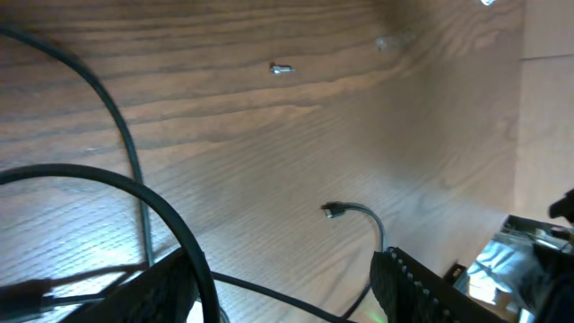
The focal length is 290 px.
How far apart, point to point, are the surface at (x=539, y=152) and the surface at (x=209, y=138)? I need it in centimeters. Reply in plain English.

Between the surface at (x=539, y=152) and the surface at (x=209, y=138), the distance is 81.7 cm.

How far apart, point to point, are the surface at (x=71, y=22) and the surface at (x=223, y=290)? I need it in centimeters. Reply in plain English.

Between the surface at (x=71, y=22) and the surface at (x=223, y=290), the distance is 20.9 cm.

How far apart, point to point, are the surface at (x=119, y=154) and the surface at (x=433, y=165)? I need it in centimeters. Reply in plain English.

Between the surface at (x=119, y=154) and the surface at (x=433, y=165), the distance is 42.6 cm.

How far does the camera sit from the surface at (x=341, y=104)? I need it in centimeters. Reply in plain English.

Along the camera's viewing axis, the surface at (x=341, y=104) is 29.8 cm out.

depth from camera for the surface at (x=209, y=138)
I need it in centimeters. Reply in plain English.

From the viewpoint of this photo, the surface at (x=209, y=138) is 21.4 cm away.

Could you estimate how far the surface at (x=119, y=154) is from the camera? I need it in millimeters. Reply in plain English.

The camera is separated from the surface at (x=119, y=154) by 178 mm.

